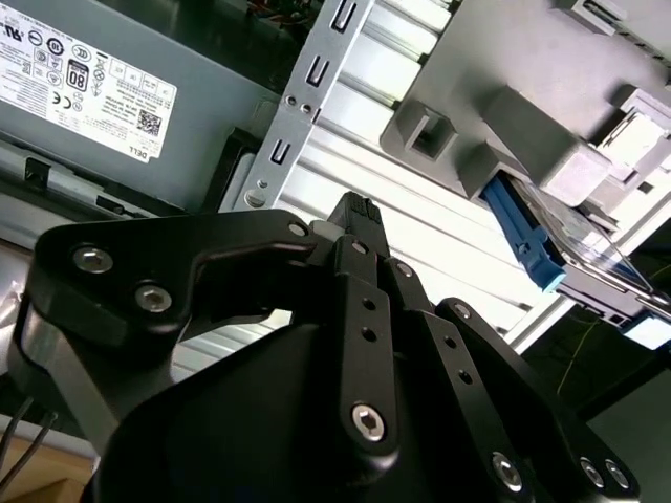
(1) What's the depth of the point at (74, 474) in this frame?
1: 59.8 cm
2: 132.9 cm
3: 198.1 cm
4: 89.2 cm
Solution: 4
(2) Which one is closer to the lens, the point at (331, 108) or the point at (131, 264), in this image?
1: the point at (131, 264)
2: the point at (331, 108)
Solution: 1
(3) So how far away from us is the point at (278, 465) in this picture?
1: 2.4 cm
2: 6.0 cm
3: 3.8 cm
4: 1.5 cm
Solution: 2
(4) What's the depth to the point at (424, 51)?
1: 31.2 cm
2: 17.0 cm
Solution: 1
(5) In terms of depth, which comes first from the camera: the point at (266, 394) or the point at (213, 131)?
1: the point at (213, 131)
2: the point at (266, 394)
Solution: 2
